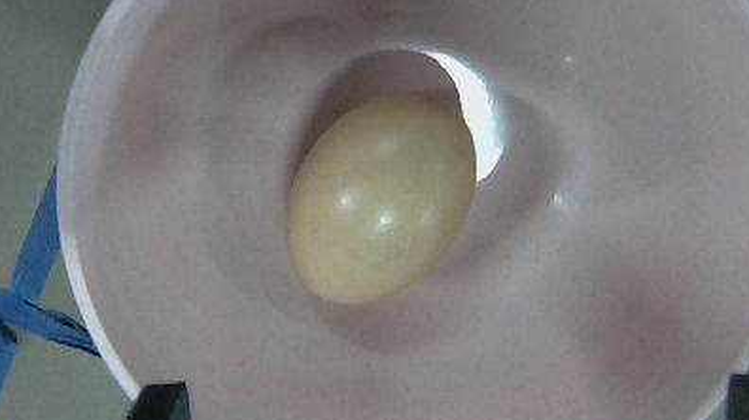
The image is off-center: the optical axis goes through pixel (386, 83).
<question>Tell me the x, y and z of the egg as seen from the camera, in centimetres, with x forward, y right, z down.</question>
<answer>(20.7, 0.0, 2.4)</answer>
